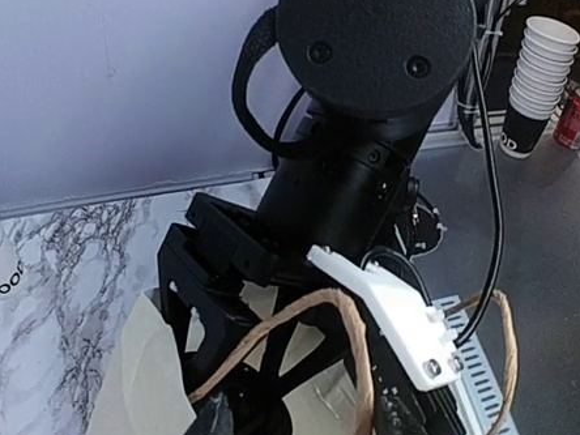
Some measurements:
<question>quick check: the spot at column 320, row 116 or the spot at column 62, row 312 closer to cam?</question>
<answer>the spot at column 320, row 116</answer>
<question>Depth of the spot at column 81, row 161 from the viewer (centimeters)? No need to be exact.</question>
<answer>67 cm</answer>
<question>What's the range from the camera to the spot at column 114, row 140 (centimeters)? No need to be exact.</question>
<answer>65 cm</answer>
<question>For this image, determine the depth of the spot at column 133, row 160. (Unit: centimeters) No need to be exact.</question>
<answer>69 cm</answer>
